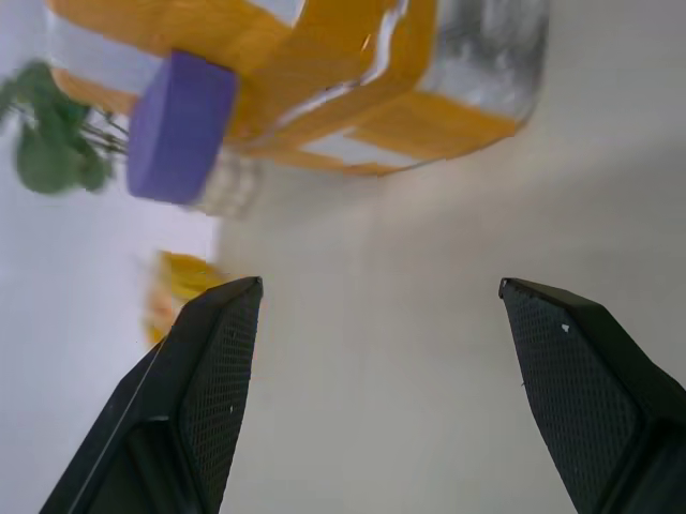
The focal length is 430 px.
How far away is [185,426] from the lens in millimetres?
60

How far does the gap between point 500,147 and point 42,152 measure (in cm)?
44.0

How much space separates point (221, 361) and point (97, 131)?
1.494ft

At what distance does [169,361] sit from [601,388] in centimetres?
6.8

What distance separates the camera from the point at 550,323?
8.1 cm

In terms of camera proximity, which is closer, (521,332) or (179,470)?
(179,470)

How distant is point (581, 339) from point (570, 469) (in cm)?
2.4

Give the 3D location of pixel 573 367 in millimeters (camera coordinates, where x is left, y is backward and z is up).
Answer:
(-41, -73, -19)

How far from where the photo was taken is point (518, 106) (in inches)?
7.67

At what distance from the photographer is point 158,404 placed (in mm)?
59

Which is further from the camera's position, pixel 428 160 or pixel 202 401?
pixel 428 160

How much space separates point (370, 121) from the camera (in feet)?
0.633

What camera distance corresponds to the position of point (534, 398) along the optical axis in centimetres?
8.8

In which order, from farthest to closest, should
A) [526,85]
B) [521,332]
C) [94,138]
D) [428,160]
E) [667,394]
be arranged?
[94,138]
[428,160]
[526,85]
[521,332]
[667,394]

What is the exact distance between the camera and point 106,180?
1.520 ft

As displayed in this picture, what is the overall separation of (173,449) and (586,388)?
0.214 ft

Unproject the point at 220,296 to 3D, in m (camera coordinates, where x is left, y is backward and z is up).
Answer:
(0.024, -0.084, -0.008)

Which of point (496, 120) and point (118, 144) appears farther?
point (118, 144)

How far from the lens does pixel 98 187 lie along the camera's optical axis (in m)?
0.461

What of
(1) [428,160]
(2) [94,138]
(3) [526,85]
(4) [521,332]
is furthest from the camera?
(2) [94,138]

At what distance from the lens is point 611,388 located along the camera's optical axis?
0.210 feet

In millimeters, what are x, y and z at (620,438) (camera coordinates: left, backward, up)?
(-42, -62, -27)

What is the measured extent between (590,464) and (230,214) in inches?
21.30
